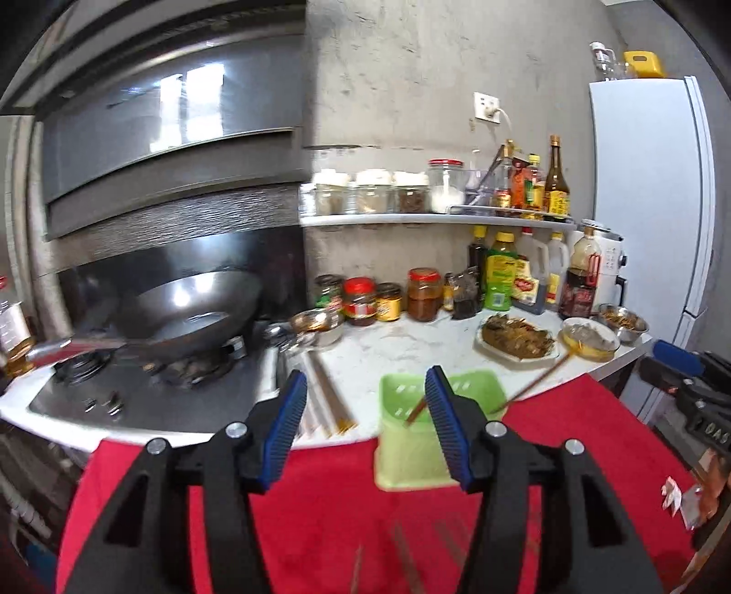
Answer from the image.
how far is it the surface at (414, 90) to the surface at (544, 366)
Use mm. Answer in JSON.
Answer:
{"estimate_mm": 756}
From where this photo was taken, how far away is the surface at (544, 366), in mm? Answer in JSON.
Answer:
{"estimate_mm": 527}
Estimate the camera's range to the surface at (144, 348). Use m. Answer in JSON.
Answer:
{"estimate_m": 0.35}
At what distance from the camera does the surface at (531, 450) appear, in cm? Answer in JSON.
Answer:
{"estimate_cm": 6}
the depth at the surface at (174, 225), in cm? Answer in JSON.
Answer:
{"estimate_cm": 59}
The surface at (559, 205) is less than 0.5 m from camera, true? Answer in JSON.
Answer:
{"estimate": false}
